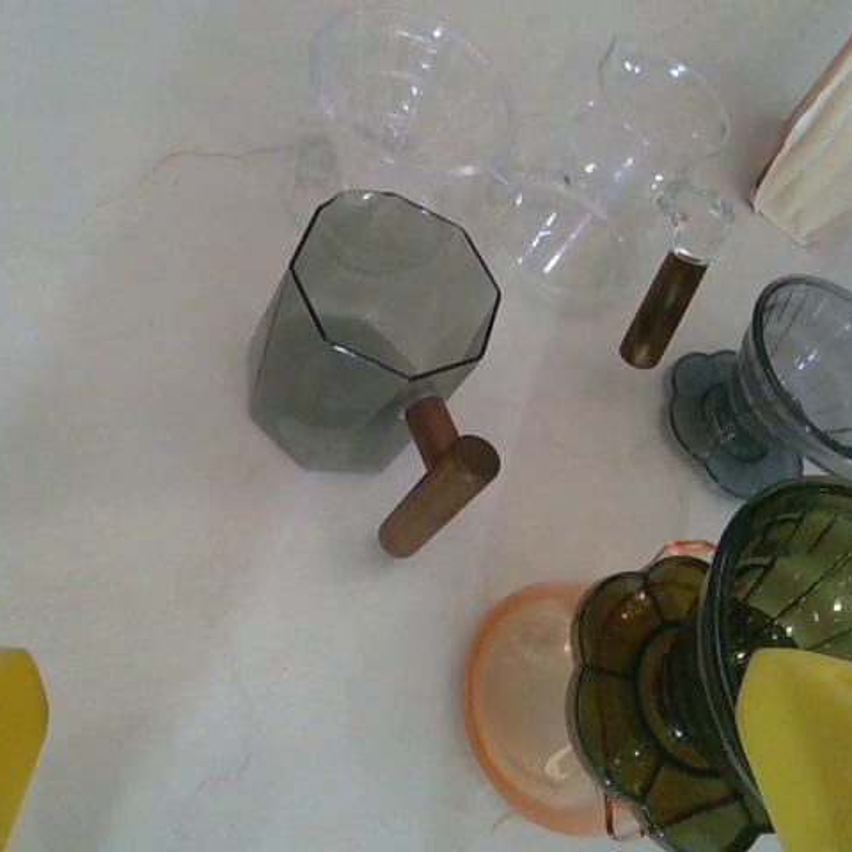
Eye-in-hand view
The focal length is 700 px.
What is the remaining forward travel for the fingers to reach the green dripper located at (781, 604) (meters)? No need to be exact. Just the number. 0.11
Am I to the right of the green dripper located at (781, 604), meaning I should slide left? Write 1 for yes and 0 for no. 0
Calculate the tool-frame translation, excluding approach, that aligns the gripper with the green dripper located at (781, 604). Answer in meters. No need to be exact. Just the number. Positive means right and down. (0.13, 0.07)
